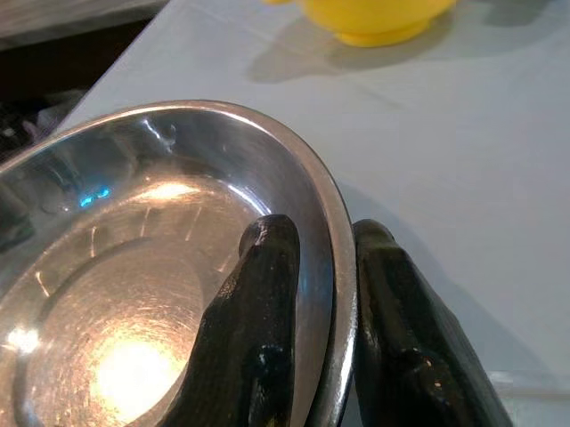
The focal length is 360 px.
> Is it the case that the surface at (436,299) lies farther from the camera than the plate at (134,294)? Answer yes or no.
no
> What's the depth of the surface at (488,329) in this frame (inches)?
3.9 in
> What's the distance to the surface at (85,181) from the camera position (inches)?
6.5 in
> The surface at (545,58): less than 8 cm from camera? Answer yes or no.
no
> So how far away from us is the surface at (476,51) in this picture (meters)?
0.174 m
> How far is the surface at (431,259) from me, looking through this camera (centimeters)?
11.5 cm
